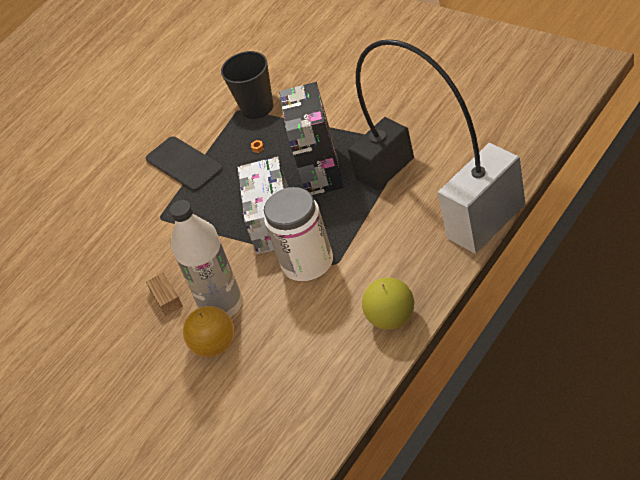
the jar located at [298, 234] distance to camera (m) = 1.77
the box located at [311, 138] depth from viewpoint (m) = 1.89
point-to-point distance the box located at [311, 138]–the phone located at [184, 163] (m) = 0.29
